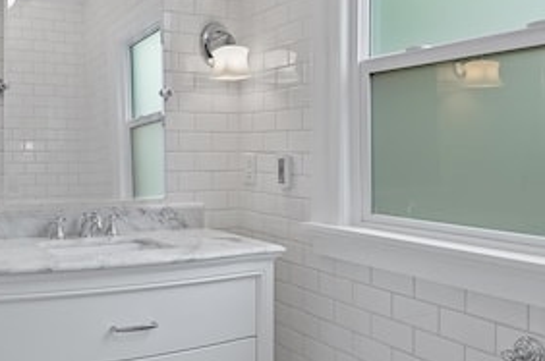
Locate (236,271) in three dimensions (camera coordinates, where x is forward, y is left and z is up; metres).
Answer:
(2.09, 0.14, -0.32)

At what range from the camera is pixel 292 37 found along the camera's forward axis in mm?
2386

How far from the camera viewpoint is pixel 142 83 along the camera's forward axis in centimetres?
244

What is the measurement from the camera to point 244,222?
2712mm

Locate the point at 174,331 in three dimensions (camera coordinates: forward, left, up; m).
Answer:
(1.95, 0.34, -0.51)

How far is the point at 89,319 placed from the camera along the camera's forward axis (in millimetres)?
1771

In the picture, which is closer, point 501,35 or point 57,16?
point 501,35

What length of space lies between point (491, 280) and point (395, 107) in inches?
25.8

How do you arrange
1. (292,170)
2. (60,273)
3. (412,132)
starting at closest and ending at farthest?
(60,273)
(412,132)
(292,170)

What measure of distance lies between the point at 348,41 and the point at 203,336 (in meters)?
1.18

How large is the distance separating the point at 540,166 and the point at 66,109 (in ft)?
5.33

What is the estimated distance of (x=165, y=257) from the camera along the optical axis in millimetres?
1882

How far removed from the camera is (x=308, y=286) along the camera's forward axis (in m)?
2.36

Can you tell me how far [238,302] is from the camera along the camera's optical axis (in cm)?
211

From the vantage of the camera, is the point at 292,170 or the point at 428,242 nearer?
the point at 428,242

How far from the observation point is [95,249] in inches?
78.0

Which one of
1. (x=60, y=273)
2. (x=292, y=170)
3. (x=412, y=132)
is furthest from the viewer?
(x=292, y=170)

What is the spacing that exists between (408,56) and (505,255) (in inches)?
27.6

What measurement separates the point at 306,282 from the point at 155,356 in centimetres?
71

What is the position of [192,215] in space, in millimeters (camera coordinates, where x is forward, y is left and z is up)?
(2603, 378, -158)

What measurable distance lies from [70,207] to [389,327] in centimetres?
126

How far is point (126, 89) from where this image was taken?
7.84 feet

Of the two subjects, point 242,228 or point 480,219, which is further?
point 242,228
